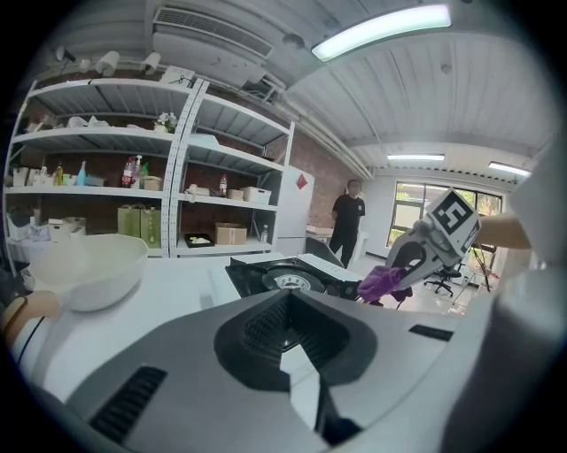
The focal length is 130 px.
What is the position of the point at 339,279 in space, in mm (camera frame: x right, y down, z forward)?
(126, 124, 290)

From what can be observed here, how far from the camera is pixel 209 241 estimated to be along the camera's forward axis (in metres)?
1.106

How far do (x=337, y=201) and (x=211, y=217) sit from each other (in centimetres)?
184.1

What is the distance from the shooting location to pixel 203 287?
297 mm

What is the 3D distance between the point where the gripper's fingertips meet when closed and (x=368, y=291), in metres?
0.169

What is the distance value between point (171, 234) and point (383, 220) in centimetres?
500.2

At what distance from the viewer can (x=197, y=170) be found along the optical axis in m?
1.332

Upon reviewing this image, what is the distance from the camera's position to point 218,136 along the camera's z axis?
4.562 feet

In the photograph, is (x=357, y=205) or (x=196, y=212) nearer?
(x=196, y=212)

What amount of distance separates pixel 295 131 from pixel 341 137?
132.2 centimetres

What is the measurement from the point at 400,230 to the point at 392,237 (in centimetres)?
34.7

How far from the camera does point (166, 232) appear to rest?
0.784m

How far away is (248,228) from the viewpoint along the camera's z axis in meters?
1.891

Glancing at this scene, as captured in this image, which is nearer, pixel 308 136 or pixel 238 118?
pixel 238 118

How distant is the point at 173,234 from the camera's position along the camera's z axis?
2.710 ft

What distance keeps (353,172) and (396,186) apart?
5.287ft

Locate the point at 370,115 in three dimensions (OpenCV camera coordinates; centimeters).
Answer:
(152.0, -199.9, 174.7)

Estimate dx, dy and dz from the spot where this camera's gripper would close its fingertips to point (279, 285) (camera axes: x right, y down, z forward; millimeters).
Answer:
(-20, 60, 134)

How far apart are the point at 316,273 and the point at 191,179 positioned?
5.502 feet

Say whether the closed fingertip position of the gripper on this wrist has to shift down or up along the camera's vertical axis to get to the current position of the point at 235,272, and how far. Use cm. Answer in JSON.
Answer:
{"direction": "down", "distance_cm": 4.1}

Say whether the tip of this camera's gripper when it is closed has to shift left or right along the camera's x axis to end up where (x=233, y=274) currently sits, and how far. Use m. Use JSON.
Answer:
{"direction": "left", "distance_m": 0.112}

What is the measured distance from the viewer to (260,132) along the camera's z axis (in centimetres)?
135.2

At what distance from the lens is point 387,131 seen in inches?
79.04

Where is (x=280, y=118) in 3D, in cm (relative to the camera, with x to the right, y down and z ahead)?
(-9.4, -181.6, 187.8)

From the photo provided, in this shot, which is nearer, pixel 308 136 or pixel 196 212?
pixel 196 212

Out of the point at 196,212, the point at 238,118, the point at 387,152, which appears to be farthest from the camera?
the point at 387,152

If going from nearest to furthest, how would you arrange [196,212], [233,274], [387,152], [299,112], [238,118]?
[233,274]
[238,118]
[196,212]
[299,112]
[387,152]
